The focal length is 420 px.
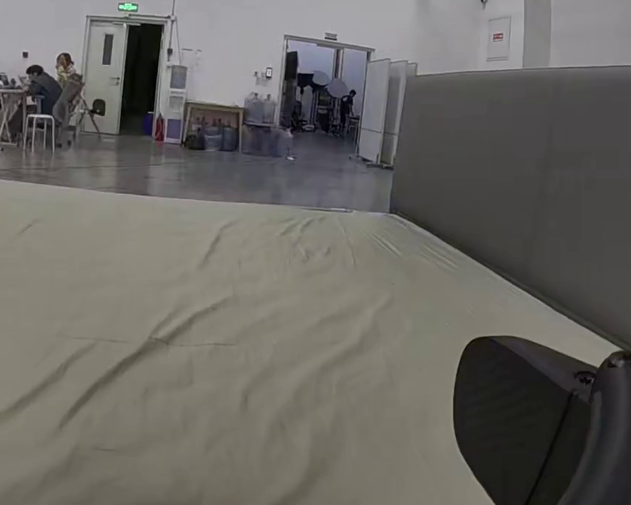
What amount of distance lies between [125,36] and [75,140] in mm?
2152

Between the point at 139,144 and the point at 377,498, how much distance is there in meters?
6.616

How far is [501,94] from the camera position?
0.975 meters

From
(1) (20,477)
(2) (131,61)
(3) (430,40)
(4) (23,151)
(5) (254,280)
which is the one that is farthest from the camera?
(3) (430,40)

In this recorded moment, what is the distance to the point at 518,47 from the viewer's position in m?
6.988

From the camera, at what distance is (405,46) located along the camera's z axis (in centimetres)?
754.2

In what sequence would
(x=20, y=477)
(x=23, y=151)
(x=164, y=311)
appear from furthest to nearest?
(x=23, y=151)
(x=164, y=311)
(x=20, y=477)

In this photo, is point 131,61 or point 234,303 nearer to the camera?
point 234,303

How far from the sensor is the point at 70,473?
12.45 inches

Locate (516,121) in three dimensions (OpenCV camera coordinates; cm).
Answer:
(50.7, -28.7, 93.9)

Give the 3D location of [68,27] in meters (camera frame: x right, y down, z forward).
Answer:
(-4.225, -3.796, 5.578)

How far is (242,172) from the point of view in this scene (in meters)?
5.225

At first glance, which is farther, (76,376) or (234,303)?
(234,303)

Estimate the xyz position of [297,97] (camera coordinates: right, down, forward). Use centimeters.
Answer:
(-31.3, -311.0, 806.9)

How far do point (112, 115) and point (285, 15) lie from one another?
3.668 meters

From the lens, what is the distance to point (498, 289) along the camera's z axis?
0.941m

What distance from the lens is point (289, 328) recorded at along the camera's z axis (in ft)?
2.204

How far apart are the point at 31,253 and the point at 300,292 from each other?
537 millimetres

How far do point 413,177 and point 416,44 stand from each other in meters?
7.465

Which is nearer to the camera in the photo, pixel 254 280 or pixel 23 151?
pixel 254 280

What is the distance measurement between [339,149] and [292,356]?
326.99 inches

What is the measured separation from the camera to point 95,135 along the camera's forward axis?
20.283 feet

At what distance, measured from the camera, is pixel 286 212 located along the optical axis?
1.340 metres
